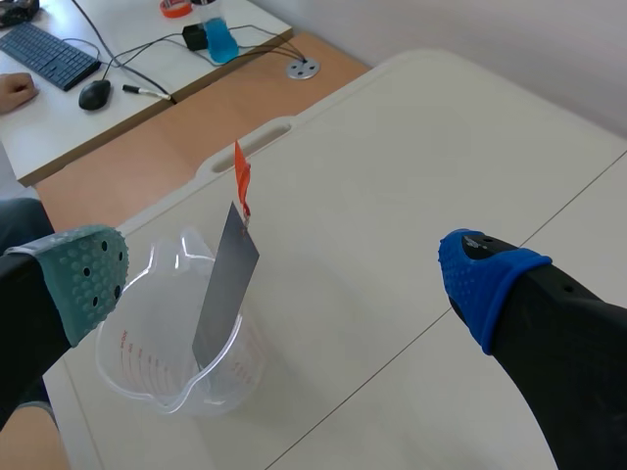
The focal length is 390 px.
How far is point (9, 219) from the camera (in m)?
0.96
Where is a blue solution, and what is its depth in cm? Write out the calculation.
Location: (222, 48)
Endpoints: (208, 45), (230, 34)
Apparent size = √((230 - 208)² + (45 - 34)²) = 25 px
True size ≈ 5.6 cm
Depth = focal length × true size / apparent size = 390 × 5.6 / 25 = 87.4 cm
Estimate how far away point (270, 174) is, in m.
0.40
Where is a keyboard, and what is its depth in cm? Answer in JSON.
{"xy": [51, 58], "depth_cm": 96.2}
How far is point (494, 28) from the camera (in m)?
0.55
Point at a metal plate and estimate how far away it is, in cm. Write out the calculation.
Location: (299, 70)
Endpoints: (287, 72), (320, 65)
Apparent size = √((320 - 287)² + (72 - 65)²) = 34 px
True size ≈ 7.3 cm
Depth = focal length × true size / apparent size = 390 × 7.3 / 34 = 83.7 cm
